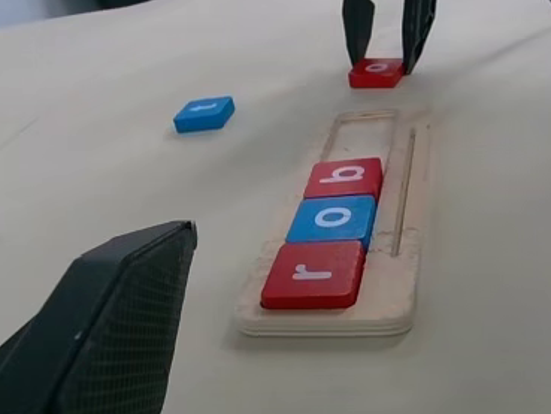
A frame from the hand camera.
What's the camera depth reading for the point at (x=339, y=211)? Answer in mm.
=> 247
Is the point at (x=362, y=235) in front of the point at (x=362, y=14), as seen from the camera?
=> Yes
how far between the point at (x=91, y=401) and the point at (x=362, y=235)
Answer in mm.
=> 169
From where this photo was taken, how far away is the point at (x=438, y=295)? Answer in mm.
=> 208
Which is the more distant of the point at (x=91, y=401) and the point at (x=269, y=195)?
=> point at (x=269, y=195)
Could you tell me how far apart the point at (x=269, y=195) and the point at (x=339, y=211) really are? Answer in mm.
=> 62
